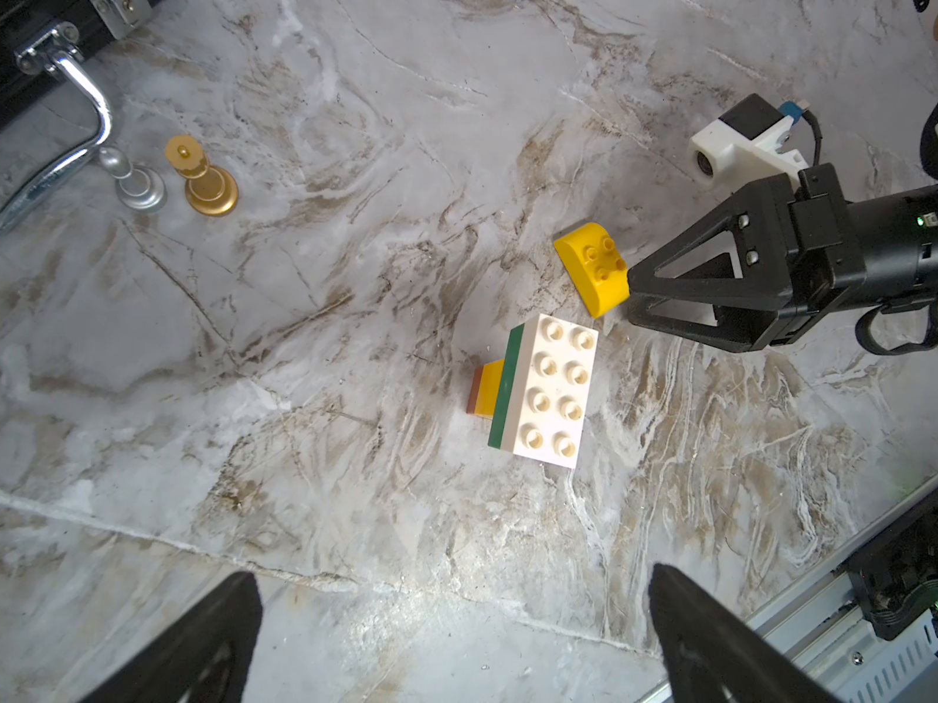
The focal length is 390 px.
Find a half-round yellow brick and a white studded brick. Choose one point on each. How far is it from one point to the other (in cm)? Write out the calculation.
Half-round yellow brick: at (592, 268), depth ≈ 28.7 cm
White studded brick: at (546, 396), depth ≈ 18.3 cm
Offset across the image ≈ 9.8 cm
Depth offset = 28.7 − 18.3 = 10.4 cm
Straight-line distance = √(offset across the image² + depth offset²) = √(9.8² + 10.4²) = 14.3 cm
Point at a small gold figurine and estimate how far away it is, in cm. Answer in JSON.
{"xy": [206, 177], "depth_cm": 22.4}
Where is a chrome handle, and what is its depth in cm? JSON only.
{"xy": [105, 113], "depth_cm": 22.7}
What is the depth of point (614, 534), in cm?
29.5
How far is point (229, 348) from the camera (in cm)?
24.5
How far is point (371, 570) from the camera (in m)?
0.253
